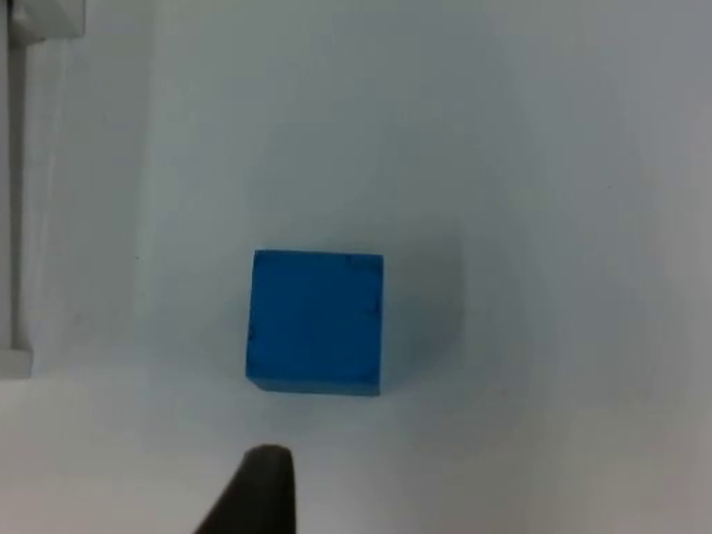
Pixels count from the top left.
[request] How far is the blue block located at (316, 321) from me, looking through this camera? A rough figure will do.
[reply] Close to 31 centimeters.
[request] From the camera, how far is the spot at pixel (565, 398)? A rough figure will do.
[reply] 35 centimeters.
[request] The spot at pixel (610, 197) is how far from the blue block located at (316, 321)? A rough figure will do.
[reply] Close to 15 centimeters.
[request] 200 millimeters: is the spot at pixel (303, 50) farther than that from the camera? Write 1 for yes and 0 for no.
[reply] 1
